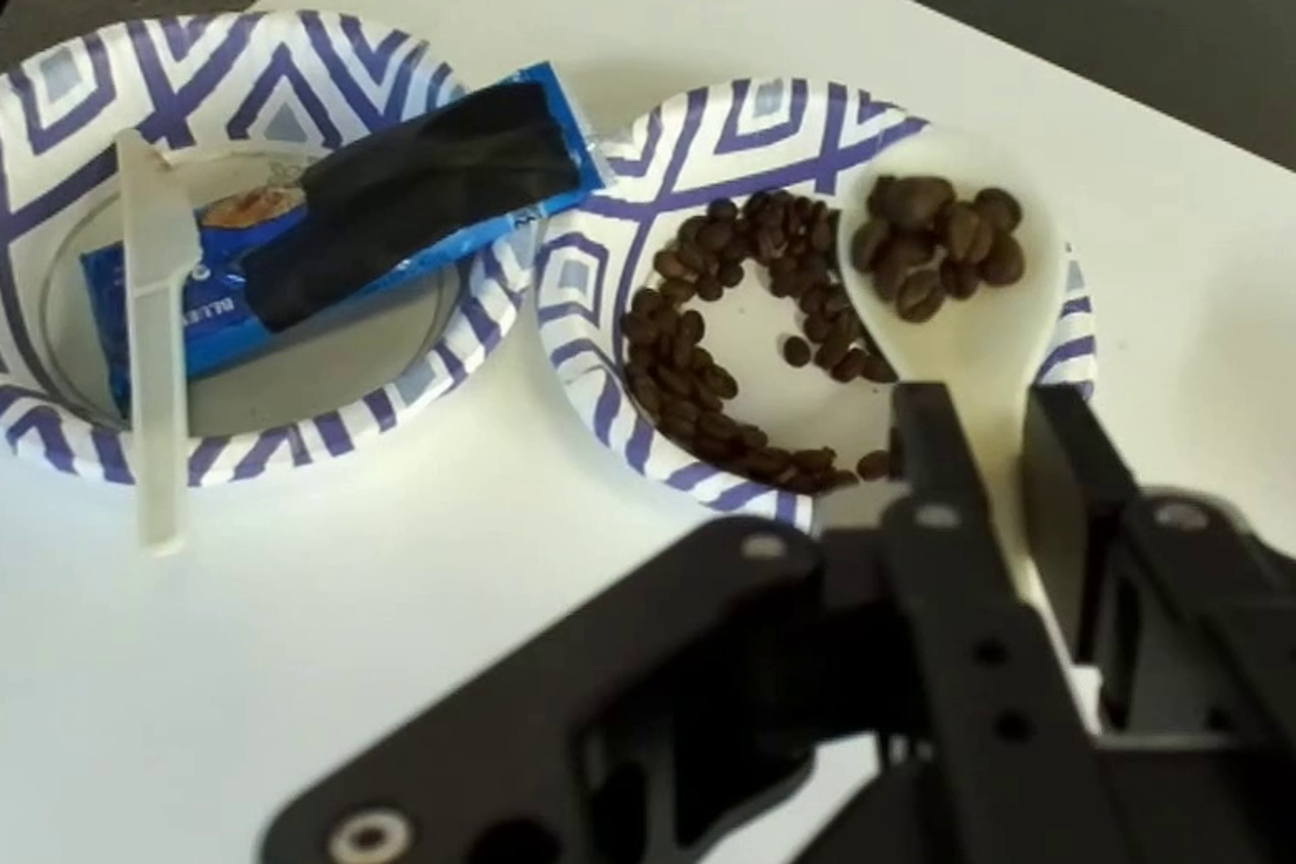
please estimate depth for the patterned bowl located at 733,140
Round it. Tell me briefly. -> Roughly 36 centimetres from the viewpoint.
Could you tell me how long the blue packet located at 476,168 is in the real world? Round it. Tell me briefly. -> It's about 11 centimetres long.
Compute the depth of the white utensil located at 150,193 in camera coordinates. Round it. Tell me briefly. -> Approximately 32 centimetres.
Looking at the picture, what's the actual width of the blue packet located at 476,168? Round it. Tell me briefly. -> Close to 4 centimetres.
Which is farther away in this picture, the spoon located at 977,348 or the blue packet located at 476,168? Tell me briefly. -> Looks like the blue packet.
